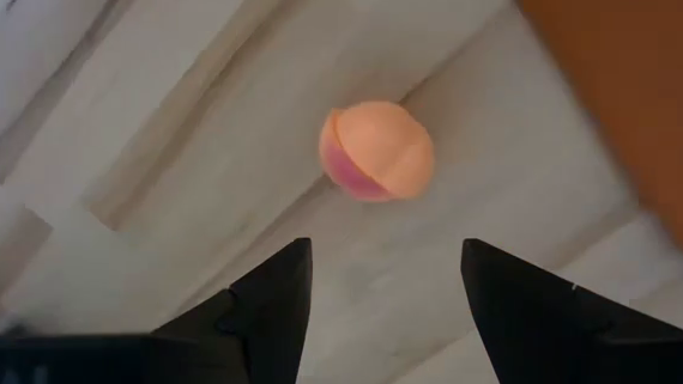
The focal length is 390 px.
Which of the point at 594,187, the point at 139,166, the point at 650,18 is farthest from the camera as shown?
the point at 139,166

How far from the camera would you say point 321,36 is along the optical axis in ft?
0.666

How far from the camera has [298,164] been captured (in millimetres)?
226

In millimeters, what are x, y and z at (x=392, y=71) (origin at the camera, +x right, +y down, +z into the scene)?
(27, -64, 204)

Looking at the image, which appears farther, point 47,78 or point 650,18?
point 47,78

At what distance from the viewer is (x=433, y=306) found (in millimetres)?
246

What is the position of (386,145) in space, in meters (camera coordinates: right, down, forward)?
(0.020, -0.021, 0.175)

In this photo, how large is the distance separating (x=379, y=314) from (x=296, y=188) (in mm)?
99

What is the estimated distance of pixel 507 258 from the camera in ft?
0.290

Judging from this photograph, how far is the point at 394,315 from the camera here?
0.251 m

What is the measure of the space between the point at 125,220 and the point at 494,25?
0.800ft

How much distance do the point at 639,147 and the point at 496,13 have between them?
0.327 ft

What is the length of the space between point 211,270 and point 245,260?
25mm

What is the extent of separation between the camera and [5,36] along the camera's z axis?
0.220m

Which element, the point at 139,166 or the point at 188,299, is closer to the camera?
the point at 139,166

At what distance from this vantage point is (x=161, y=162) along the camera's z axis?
23.4 cm

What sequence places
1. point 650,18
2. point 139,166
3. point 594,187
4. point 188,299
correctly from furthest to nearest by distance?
point 188,299 > point 139,166 > point 594,187 > point 650,18

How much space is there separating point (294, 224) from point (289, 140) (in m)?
0.052

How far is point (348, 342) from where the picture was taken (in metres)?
0.261

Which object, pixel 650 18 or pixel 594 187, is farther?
pixel 594 187

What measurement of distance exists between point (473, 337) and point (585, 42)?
184mm

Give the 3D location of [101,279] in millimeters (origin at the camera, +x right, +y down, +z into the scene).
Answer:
(-162, 59, 265)

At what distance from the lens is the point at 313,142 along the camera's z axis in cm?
22.1
